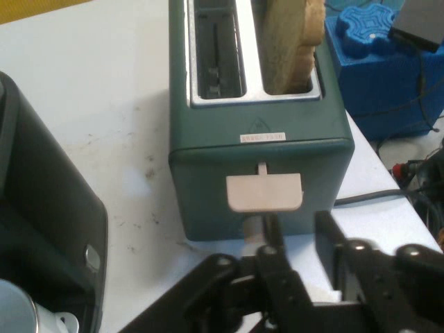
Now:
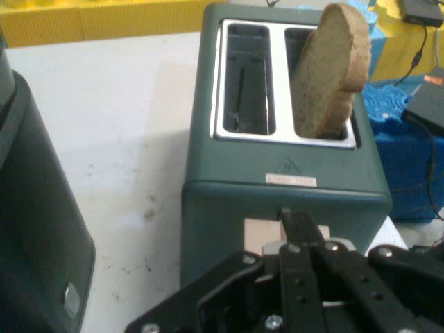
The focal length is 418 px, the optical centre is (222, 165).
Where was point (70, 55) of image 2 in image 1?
[50, 26]
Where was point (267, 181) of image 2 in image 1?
[241, 141]
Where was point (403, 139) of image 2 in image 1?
[392, 58]
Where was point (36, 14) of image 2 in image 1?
out of view
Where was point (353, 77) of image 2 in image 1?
[310, 33]
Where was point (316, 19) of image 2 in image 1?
out of view
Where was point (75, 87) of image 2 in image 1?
[60, 59]
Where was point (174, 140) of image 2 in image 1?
[163, 99]
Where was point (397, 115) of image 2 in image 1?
[384, 34]
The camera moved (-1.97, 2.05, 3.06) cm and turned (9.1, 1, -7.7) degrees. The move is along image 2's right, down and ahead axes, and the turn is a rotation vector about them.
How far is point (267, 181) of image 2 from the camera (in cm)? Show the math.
In image 1: (241, 141)
Lens distortion: small
Without the rotation = (241, 141) rotated by (-9.1, -1, 7.7) degrees = (232, 210)
Disparity in x = 232 - 267 = -35 px
Pixels from centre = 232 - 222 = 10 px
Depth = (focal length × move right - pixels from centre × move ahead) / disparity = (418 × (-1.97) - 10 × 3.06) / (-35) = (-823.46 - 30.6) / (-35) = -854.06 / (-35) = 24.4 cm
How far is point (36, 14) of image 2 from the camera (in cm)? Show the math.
In image 1: out of view, so can't triangulate
Depth ≈ 74.9 cm
